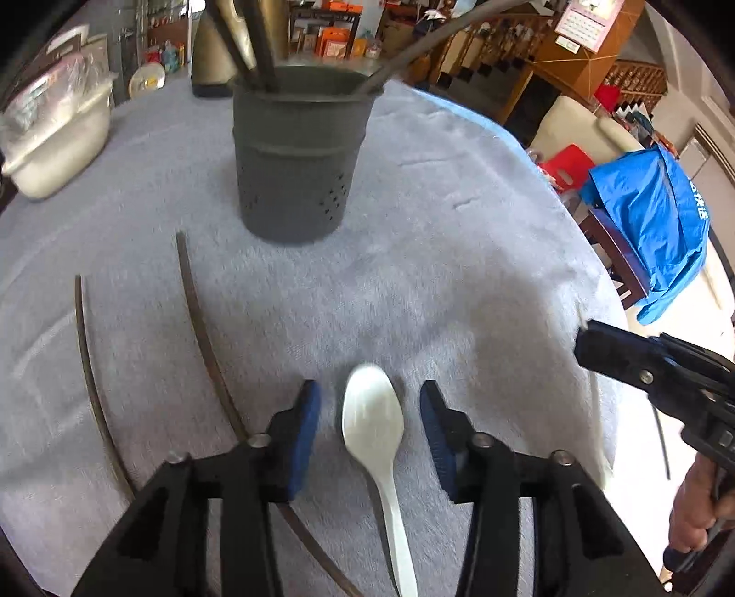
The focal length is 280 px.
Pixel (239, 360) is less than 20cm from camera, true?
yes

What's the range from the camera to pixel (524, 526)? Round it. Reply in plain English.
That's 12cm.

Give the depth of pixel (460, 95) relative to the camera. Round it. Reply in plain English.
That's 193cm.

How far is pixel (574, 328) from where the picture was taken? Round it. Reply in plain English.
Somewhere near 21cm.

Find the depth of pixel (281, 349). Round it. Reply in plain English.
Estimated at 14cm.

